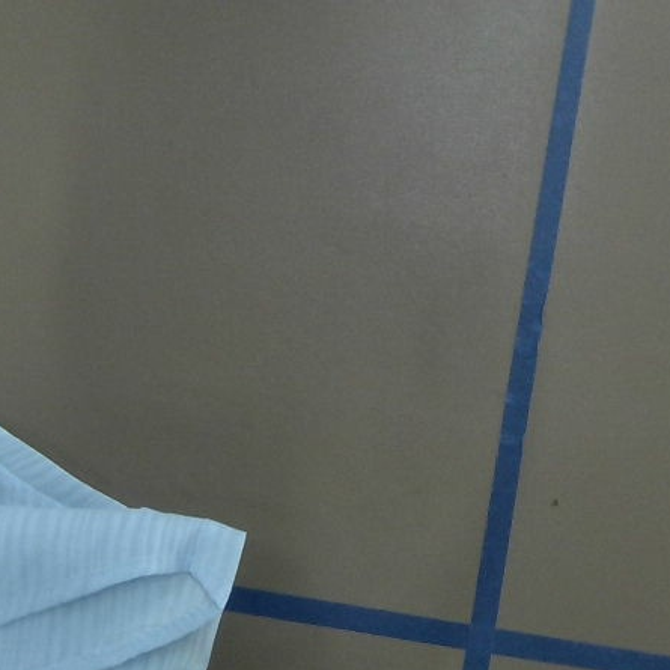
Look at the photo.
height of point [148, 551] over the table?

roughly 0.020 meters

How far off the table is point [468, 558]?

roughly 0.000 meters

